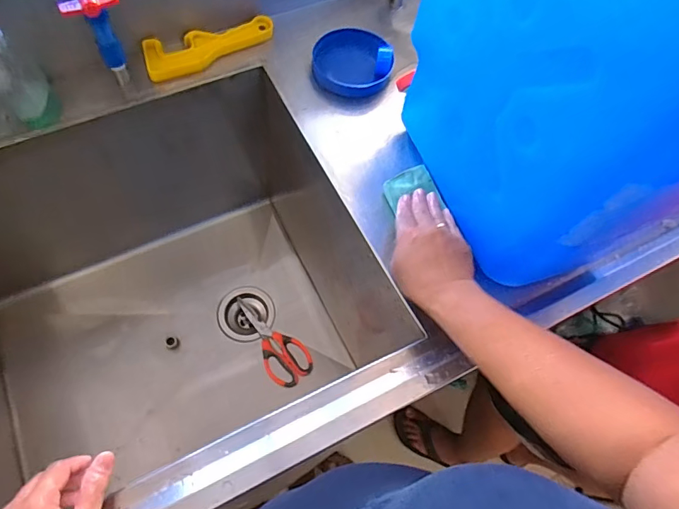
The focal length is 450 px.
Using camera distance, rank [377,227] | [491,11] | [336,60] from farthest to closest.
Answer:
[336,60], [377,227], [491,11]

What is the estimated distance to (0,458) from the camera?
2.219ft

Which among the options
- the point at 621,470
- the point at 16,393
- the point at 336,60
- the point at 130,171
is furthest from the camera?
the point at 130,171

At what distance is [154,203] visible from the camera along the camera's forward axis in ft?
3.805

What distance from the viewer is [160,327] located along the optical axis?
0.872 meters

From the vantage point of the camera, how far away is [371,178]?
0.594 metres

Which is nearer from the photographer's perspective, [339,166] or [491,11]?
[491,11]

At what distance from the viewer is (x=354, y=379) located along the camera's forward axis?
1.592 ft

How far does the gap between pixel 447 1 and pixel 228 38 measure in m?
0.345

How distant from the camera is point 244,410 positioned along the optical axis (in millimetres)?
817

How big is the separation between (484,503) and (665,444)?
0.569 ft

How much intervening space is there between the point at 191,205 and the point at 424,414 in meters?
0.869

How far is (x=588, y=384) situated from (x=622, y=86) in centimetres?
21.6

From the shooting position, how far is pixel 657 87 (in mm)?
285

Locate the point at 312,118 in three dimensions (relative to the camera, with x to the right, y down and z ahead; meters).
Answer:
(-0.040, -0.195, 0.632)

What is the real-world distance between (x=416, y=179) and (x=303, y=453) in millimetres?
346

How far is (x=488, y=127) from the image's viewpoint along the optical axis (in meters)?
0.429

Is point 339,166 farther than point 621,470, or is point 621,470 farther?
point 339,166

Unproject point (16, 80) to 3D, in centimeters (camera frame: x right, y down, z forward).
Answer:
(-39.8, -21.5, 51.2)

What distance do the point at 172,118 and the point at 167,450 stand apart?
2.523ft

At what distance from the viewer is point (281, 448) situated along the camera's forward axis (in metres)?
0.447

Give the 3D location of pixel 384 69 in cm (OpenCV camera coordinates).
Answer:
(6.3, -26.9, 64.8)
